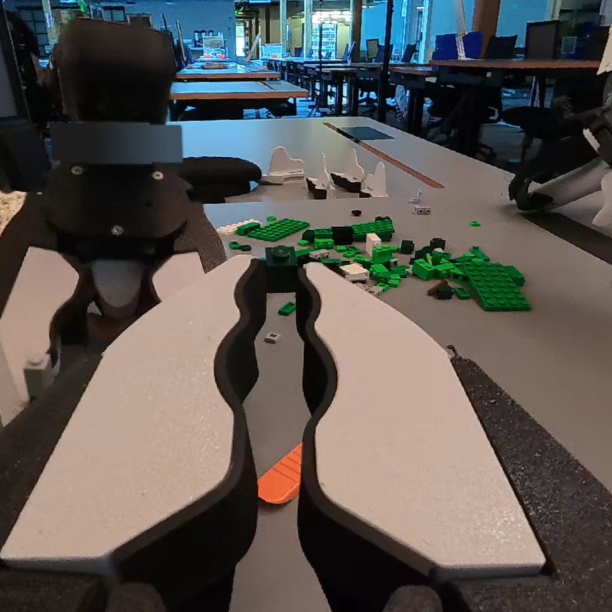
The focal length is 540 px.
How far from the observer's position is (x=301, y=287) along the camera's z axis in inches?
4.65

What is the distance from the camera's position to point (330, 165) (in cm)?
104.6

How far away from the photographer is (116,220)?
26.2 cm

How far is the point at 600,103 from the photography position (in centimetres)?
343.1

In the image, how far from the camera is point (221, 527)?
6.9 centimetres

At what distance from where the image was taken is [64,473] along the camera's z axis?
7.1 centimetres

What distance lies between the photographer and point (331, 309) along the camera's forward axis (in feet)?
0.350

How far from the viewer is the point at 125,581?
0.200ft

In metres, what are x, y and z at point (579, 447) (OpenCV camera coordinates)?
(0.125, 0.065, 0.255)

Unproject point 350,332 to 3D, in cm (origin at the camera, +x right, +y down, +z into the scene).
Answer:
(0.8, 0.5, 10.1)

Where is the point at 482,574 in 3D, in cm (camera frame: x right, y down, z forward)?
(2.0, 3.1, 6.3)

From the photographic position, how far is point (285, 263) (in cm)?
13.7
